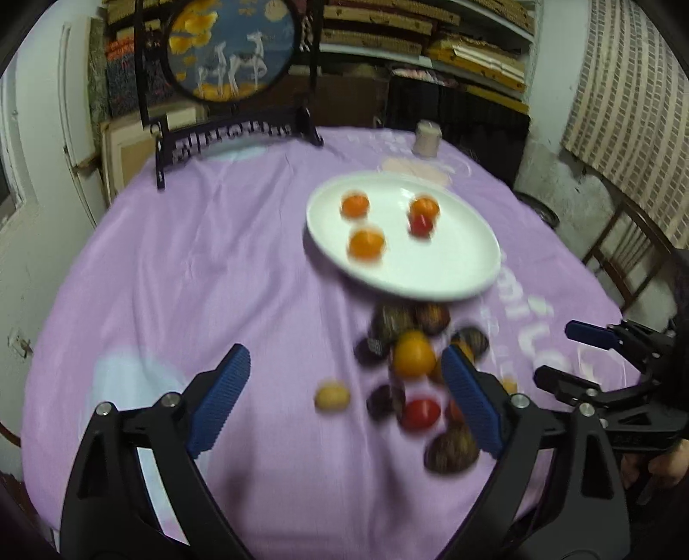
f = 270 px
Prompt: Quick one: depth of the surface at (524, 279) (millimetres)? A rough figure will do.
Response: approximately 315 mm

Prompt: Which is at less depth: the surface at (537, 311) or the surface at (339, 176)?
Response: the surface at (537, 311)

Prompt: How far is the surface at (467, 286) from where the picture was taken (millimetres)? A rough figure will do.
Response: approximately 280 mm

